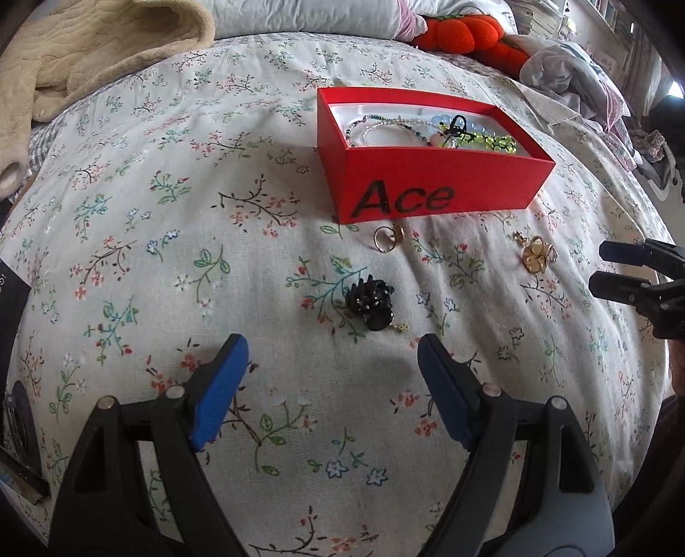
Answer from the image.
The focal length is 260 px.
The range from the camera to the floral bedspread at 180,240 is 0.14 m.
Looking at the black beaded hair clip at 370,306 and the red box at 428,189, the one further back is the red box.
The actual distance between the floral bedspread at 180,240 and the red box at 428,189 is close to 0.16 m.
